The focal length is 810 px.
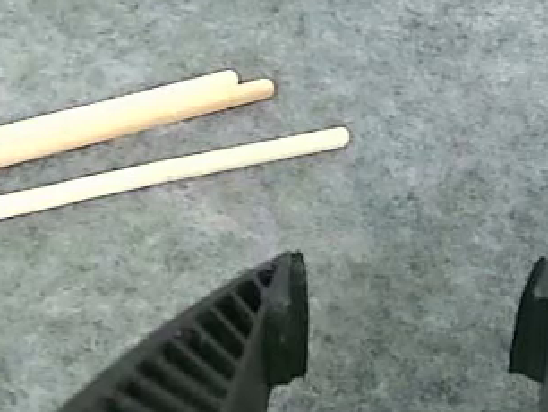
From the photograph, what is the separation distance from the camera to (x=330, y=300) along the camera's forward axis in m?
0.183

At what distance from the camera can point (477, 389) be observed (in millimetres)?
176

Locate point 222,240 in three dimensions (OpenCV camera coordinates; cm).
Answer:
(-1.2, 0.8, 18.9)

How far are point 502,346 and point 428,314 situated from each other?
0.017 meters

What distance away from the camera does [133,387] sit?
3.88 inches

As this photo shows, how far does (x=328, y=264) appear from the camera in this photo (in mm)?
187

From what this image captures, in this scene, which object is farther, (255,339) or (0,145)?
(0,145)

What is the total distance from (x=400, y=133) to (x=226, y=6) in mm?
59

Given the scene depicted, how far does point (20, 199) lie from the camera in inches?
7.48

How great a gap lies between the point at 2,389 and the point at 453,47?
13.6cm

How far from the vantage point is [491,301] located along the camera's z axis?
0.603ft

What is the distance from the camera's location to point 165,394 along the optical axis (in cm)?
9.9

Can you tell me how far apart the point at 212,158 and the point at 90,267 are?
0.121 ft

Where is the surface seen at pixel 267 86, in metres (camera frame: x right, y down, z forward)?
(-0.002, -0.030, 0.204)

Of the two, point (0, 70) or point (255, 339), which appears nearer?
point (255, 339)

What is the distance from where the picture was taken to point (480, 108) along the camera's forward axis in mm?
206

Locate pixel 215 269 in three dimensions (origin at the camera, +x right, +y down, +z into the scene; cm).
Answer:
(-1.3, 1.4, 18.6)

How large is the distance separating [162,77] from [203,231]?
0.144 feet

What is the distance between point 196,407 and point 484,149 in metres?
0.124

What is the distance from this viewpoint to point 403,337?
18.0 cm
